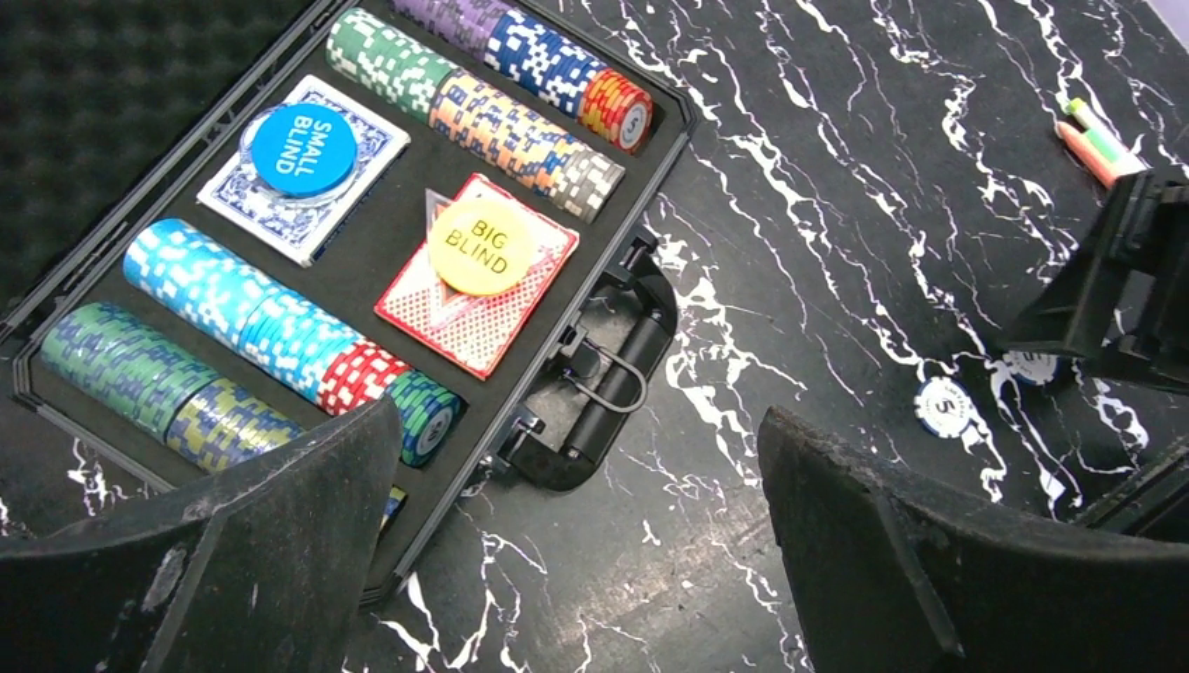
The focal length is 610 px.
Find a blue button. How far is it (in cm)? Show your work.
Pixel: (303, 143)
Endpoints: (260, 173), (348, 124)
Span in pixels = √((348 - 260)² + (173 - 124)²) = 101 px
Physical span ≈ 4.9 cm
Distance = focal length · physical span / span in pixels = 610 · 4.9 / 101 = 29.6 cm
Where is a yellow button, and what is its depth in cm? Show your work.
Pixel: (481, 239)
Endpoints: (429, 247), (536, 247)
Span in pixels = 536 - 429 = 107 px
Physical span ≈ 5.1 cm
Distance = focal length · physical span / span in pixels = 610 · 5.1 / 107 = 29.1 cm
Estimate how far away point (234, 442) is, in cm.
26.7
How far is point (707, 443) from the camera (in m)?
0.36
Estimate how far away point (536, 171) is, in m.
0.32
